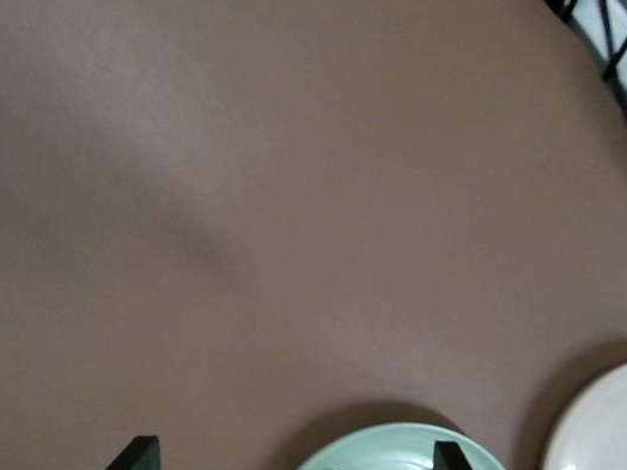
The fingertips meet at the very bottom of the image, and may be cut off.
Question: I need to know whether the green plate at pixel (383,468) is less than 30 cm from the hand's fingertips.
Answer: yes

